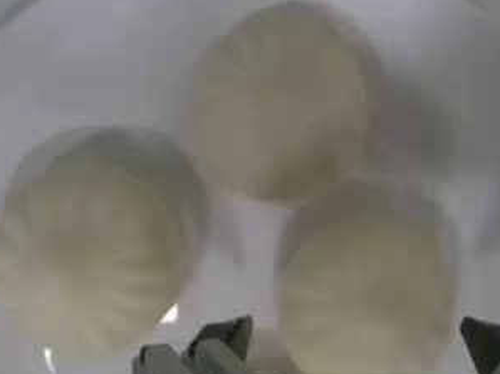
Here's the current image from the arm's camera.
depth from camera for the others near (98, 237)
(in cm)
Roughly 22.2 cm.
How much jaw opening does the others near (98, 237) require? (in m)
It measures about 0.078 m.
